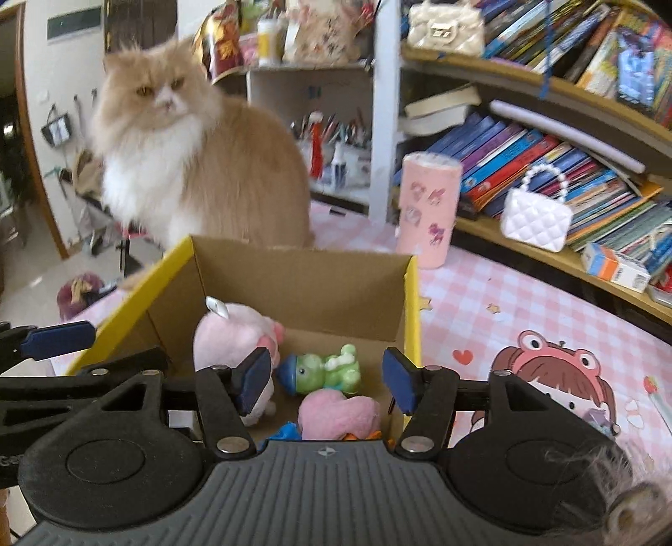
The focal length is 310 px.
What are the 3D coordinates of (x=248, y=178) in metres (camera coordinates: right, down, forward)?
(-0.088, -0.117, 0.345)

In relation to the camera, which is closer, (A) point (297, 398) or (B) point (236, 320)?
(B) point (236, 320)

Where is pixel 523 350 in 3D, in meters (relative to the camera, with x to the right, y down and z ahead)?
(0.250, 0.090, 0.327)

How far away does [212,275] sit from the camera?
0.34 meters

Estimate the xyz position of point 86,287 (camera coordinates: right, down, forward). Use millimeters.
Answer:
(-1109, 38, 1159)

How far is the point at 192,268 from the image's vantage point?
1.055 ft

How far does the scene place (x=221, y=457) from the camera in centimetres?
5.2

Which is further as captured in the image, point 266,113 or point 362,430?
point 266,113

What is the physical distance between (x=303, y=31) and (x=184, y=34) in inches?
42.37

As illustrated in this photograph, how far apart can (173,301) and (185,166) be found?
0.16m

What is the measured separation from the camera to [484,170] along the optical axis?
0.50 metres

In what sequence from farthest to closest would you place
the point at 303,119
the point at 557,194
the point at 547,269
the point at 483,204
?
the point at 303,119 → the point at 483,204 → the point at 547,269 → the point at 557,194

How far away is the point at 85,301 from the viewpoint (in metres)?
1.08

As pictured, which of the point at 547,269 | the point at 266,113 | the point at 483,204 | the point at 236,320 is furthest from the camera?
the point at 483,204

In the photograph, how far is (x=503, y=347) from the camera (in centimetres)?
33.4

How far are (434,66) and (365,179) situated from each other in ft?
1.06

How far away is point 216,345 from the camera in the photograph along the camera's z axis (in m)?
0.22

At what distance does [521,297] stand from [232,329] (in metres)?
0.41

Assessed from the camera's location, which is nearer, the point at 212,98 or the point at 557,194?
the point at 212,98

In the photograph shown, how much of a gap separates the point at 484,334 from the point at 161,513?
0.39 metres

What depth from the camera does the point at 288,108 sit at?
2.702 ft

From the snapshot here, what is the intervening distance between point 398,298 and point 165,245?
0.937 ft

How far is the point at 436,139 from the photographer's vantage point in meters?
0.53
